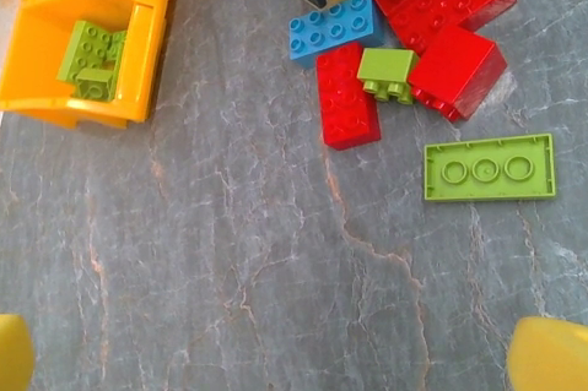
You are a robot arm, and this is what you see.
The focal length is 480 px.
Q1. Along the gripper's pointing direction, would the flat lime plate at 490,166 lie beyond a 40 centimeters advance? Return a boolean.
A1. false

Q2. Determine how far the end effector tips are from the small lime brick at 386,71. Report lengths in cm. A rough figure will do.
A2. roughly 22 centimeters

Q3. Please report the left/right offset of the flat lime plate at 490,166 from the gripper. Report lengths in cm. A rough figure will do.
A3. 12 centimeters right, roughly.

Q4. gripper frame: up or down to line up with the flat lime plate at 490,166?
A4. It's down in the gripper's frame.

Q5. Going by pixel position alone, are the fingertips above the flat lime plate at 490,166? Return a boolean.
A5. False.

